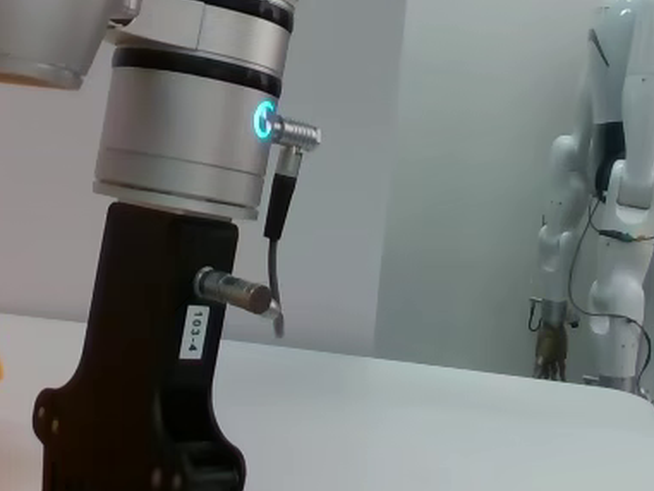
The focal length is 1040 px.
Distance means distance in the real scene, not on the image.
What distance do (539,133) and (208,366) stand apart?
2269 mm

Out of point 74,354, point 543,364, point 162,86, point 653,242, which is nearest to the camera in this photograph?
point 162,86

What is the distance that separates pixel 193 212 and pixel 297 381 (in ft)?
1.283

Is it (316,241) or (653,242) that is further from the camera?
(653,242)

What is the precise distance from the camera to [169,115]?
318 mm

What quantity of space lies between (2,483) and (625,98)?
154.5 cm

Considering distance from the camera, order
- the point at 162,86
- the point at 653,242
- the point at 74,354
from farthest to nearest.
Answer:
the point at 653,242 → the point at 74,354 → the point at 162,86

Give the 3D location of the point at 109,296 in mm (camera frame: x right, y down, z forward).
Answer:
(-69, 16, 333)

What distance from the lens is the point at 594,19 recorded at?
203.7cm

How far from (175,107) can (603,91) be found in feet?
6.020

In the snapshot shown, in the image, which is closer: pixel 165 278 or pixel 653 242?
pixel 165 278

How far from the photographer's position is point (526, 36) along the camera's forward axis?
2.481 m

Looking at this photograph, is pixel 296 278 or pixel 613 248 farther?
pixel 613 248

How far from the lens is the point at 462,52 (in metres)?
2.492

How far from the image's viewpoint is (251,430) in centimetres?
60.1

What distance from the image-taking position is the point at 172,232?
32.2cm

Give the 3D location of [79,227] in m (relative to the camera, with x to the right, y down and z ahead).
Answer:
(-0.192, -0.014, 0.809)

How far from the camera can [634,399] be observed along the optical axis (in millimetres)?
732

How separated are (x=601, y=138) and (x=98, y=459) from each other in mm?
1840

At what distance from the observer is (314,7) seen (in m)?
0.773

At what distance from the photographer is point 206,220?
1.077 ft

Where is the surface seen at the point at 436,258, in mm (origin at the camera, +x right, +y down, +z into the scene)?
(270, 32, 2580)

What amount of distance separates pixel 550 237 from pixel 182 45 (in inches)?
83.50
